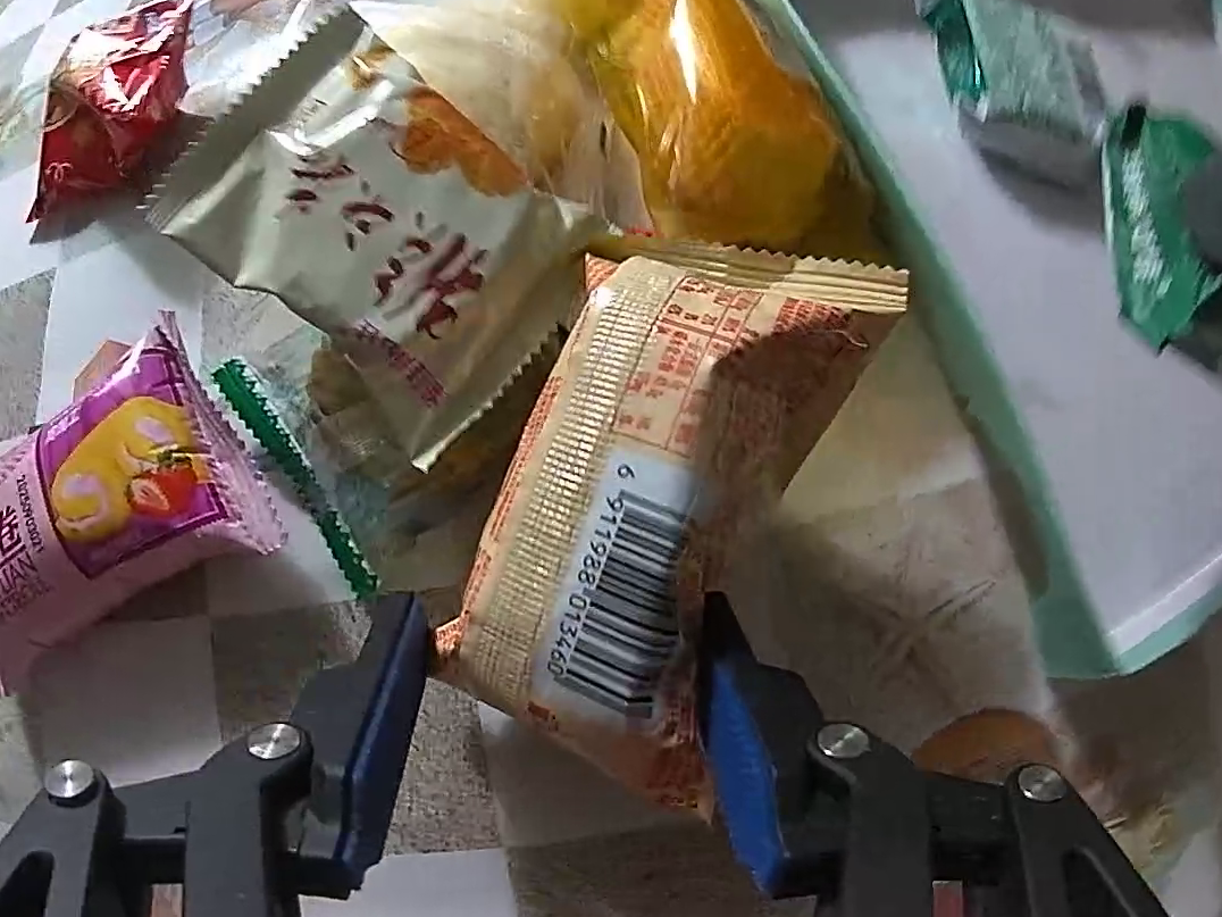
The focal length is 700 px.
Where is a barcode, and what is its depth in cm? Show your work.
Location: (624, 643)
Edges: (589, 589), (677, 621)
Apparent span = √((677 - 589)² + (621 - 589)²) = 94 px
Real span ≈ 1.4 cm
Distance from the camera = focal length · real span / apparent span = 700 · 1.4 / 94 = 10.4 cm
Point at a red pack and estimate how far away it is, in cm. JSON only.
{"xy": [119, 78], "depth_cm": 16.5}
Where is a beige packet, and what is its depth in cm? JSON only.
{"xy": [706, 366], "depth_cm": 10.0}
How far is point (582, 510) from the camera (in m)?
0.103
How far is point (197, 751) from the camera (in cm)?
14.7
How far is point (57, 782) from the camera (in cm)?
6.1
